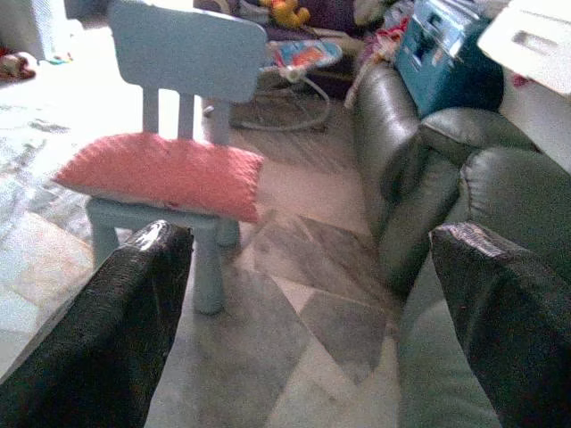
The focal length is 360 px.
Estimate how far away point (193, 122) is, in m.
0.917
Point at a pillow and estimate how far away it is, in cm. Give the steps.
Location: (179, 174)
Edge pixels: (74, 157), (256, 186)
Apparent span = √((256 − 74)² + (186 − 157)²) = 184 px
Actual span ≈ 39.4 cm
Distance from the camera = focal length × actual span / apparent span = 360 × 39.4 / 184 = 77.1 cm
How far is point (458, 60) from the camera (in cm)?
83.1
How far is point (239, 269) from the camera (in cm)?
106.0
